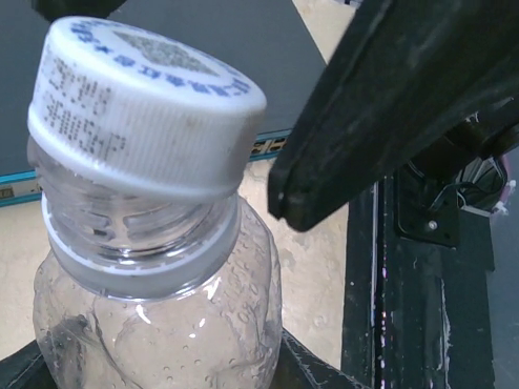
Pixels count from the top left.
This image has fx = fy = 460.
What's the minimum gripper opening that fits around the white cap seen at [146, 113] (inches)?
~1.1 inches
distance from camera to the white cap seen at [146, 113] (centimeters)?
~5.0 centimeters
